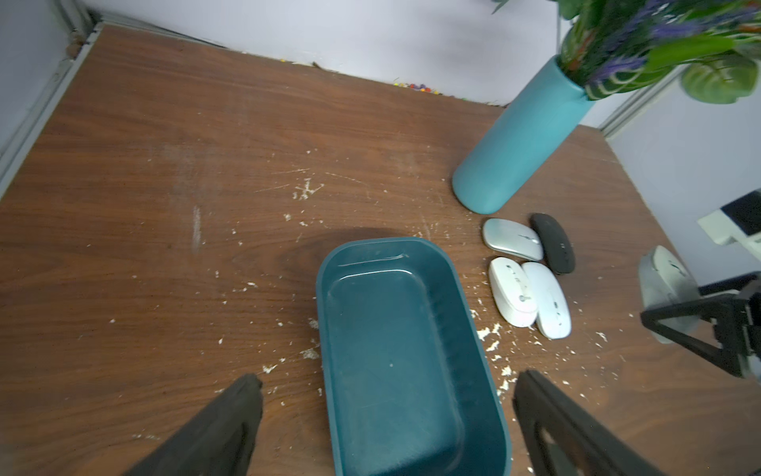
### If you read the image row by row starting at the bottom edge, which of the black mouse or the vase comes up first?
the black mouse

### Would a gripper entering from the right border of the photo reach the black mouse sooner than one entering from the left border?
yes

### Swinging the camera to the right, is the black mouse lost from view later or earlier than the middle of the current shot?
later

